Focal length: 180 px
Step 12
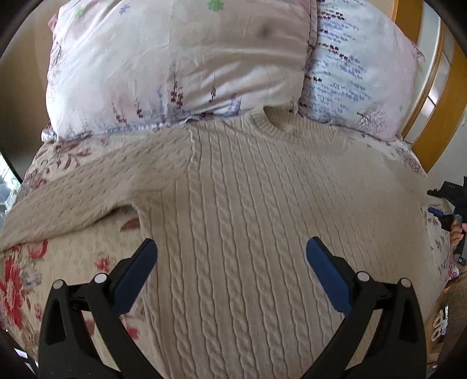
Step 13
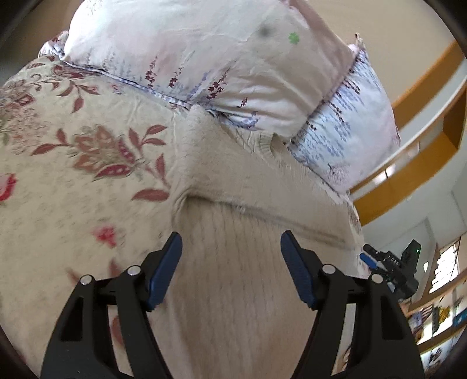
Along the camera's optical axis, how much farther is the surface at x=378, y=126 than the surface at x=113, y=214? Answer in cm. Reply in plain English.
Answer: By about 26.6 cm.
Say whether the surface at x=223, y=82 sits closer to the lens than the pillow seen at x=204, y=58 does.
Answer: No
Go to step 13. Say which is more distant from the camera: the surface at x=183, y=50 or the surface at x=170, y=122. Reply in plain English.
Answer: The surface at x=170, y=122 is the more distant one.
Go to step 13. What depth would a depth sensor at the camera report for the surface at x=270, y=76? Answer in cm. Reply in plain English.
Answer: Looks like 24.0 cm.
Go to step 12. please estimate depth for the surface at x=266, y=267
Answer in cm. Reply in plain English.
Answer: Somewhere near 15.7 cm.
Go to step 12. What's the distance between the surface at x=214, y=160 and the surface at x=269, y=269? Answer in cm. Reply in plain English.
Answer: Roughly 15.1 cm in a straight line.
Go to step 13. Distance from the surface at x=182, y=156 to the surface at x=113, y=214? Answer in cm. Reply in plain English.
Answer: Roughly 10.2 cm.
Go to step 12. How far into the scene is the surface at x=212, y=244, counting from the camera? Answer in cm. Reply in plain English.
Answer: Its depth is about 16.6 cm.
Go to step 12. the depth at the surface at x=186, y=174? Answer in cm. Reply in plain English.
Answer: Depth: 21.5 cm.
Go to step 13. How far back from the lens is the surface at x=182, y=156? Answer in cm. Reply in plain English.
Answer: Roughly 19.7 cm.
